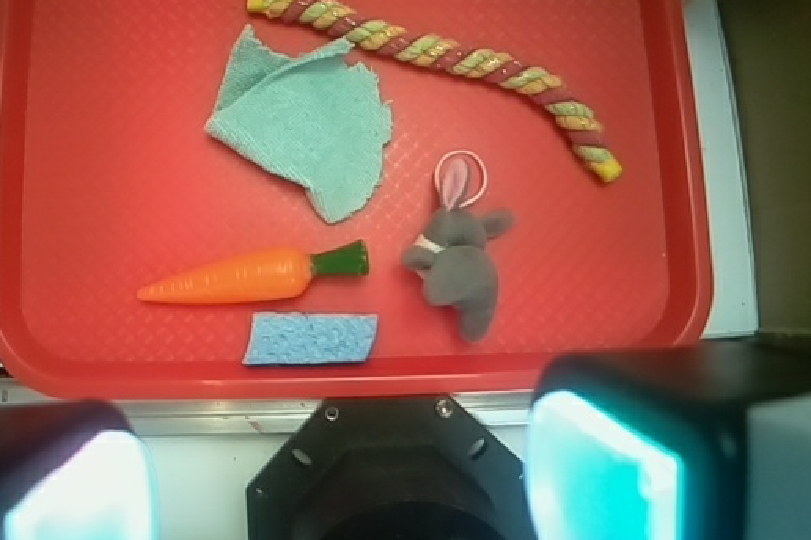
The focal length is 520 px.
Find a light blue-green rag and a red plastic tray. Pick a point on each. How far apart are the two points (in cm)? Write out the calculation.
Light blue-green rag: at (307, 124), depth ≈ 28.0 cm
Red plastic tray: at (102, 101), depth ≈ 30.0 cm
Gap across the image ≈ 12.4 cm
Depth gap = 30.0 − 28.0 = 2.0 cm
Straight-line distance = √(gap across the image² + depth gap²) = √(12.4² + 2.0²) = 12.6 cm
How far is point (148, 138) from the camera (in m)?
0.298
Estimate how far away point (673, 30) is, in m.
0.288
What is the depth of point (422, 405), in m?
0.279
